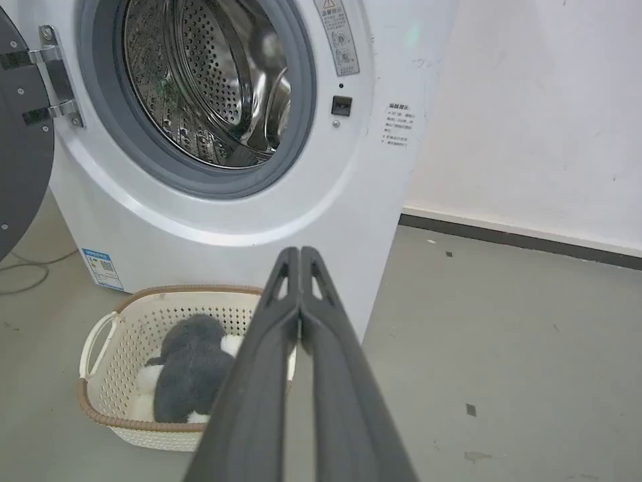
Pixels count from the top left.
Checking: how far is the point at (x=171, y=142) from the point at (x=347, y=153)?
A) 0.19 metres
B) 0.34 metres
C) 1.07 metres
D) 0.60 metres
Answer:
B) 0.34 metres
Which of the point at (x=35, y=62) and the point at (x=551, y=184) is at the front, depth-wise?
A) the point at (x=551, y=184)
B) the point at (x=35, y=62)
Answer:
B) the point at (x=35, y=62)
distance from camera to the point at (x=171, y=142)?
A) 1.10 metres
B) 0.57 metres
Answer:
B) 0.57 metres
The point at (x=551, y=184) and the point at (x=40, y=55): distance?
A) 0.26 metres
B) 0.42 metres
C) 0.68 metres
D) 1.10 metres
Answer:
D) 1.10 metres
